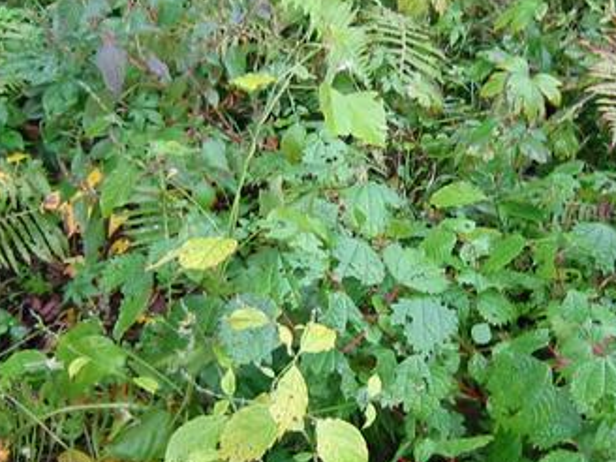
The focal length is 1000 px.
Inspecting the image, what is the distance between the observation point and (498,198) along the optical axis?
8.58 feet

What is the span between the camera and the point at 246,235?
2375mm

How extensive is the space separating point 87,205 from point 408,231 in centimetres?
90

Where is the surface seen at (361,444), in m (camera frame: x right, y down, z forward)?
(0.10, 0.41, 1.92)

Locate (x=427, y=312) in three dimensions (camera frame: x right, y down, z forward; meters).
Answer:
(0.25, 0.17, 2.11)

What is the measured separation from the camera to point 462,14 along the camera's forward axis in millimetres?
3288

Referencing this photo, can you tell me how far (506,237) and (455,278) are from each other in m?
0.16

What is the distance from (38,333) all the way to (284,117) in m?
0.92

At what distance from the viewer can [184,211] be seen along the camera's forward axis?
8.34 ft

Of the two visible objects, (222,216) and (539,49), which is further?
(539,49)

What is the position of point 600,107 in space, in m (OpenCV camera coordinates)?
(0.87, -0.37, 2.97)

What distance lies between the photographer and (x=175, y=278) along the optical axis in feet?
8.08

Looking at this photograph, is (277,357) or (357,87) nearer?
(277,357)

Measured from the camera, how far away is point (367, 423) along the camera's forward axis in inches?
79.7

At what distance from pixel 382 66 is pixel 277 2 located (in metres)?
0.40

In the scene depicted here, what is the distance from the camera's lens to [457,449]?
6.96ft

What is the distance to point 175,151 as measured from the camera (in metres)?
2.40

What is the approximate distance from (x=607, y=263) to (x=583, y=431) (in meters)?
0.44

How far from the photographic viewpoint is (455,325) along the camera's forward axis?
2.11 meters

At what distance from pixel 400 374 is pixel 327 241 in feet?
1.10

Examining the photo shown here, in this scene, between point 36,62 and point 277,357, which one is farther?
point 36,62
